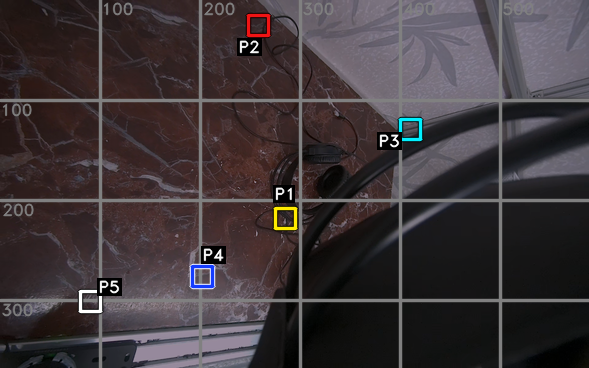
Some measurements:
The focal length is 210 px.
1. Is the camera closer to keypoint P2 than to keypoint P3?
Yes
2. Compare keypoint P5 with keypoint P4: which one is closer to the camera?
Looks like keypoint P5.
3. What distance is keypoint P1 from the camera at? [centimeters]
I'd say 54.0 centimeters.
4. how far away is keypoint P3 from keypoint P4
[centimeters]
Just about 97.0 centimeters.
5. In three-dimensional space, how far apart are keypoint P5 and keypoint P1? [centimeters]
Best guess: 37.5 centimeters.
